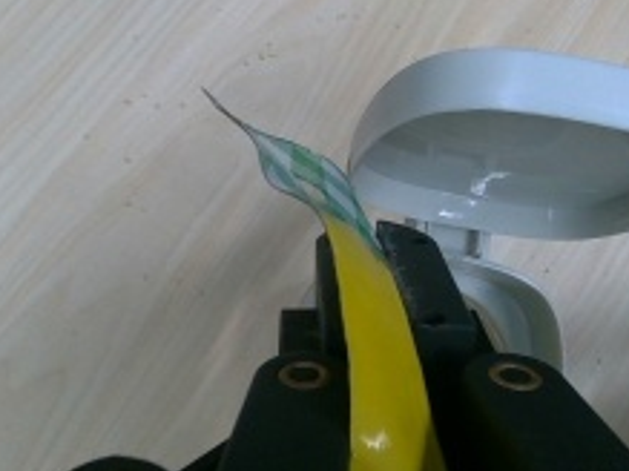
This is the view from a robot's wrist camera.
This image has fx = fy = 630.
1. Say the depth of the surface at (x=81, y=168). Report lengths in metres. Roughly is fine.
0.27 metres
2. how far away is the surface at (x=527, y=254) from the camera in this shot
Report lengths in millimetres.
288 millimetres
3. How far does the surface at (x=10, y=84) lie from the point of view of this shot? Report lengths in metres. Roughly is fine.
0.27 metres
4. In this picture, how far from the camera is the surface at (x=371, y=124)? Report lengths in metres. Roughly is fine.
0.13 metres
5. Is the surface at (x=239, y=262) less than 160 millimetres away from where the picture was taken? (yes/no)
no
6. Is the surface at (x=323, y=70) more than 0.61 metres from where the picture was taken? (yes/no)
no
